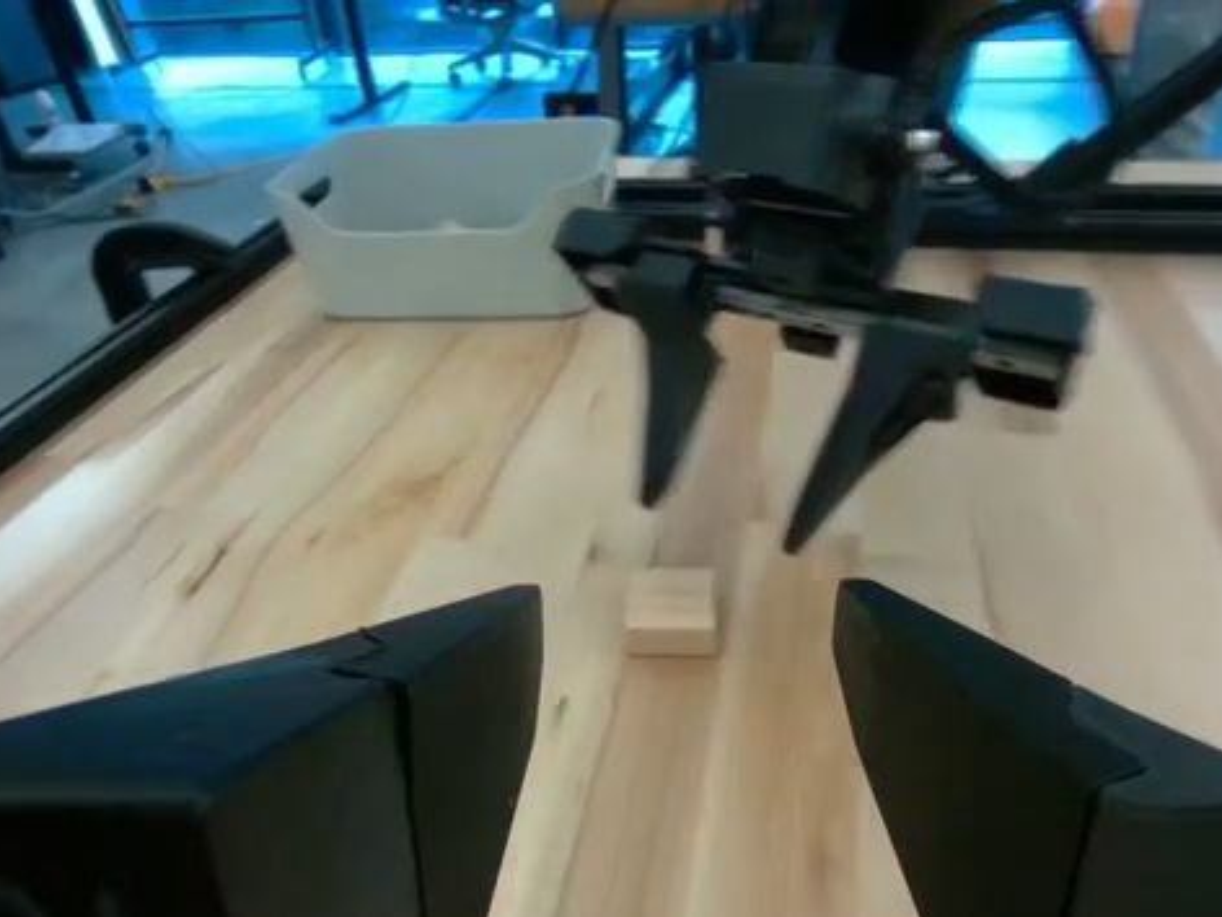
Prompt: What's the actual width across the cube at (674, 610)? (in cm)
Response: ~3.2 cm

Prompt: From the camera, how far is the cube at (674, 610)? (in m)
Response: ~0.289 m

